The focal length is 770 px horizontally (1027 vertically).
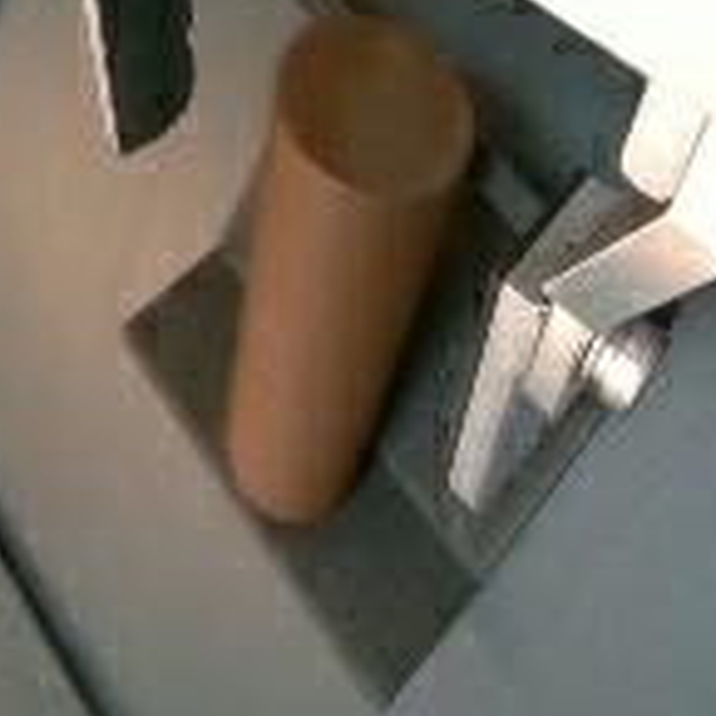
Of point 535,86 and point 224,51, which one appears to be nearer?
point 535,86

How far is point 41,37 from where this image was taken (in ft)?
0.983

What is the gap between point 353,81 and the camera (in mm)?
156

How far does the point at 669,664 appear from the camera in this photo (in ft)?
0.700

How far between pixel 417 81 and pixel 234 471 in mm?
101

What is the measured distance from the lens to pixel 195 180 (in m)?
0.271

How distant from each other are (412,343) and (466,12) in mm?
72

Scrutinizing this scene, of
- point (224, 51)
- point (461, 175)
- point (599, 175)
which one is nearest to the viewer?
point (461, 175)

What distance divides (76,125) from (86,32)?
2.7 cm

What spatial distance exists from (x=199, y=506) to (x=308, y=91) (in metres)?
0.156

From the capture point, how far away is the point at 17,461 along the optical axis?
0.318 m

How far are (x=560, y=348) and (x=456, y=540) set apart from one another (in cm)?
12.7

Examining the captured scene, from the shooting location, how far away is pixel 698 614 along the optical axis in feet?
0.689

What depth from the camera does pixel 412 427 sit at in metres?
0.233

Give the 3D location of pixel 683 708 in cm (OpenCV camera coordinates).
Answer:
(8.6, 7.0, 21.2)

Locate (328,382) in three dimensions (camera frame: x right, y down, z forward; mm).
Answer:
(-7, 4, 178)

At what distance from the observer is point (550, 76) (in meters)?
0.220

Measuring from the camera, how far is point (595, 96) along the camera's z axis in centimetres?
21.5

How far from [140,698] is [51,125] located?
0.176m

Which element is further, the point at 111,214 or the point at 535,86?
the point at 111,214

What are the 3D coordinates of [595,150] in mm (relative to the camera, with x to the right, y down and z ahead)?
(62, -41, 216)

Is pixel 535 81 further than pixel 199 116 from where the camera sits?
No

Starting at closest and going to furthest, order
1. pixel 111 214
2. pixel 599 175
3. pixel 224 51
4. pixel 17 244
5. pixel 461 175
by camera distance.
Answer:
pixel 461 175 → pixel 599 175 → pixel 224 51 → pixel 111 214 → pixel 17 244
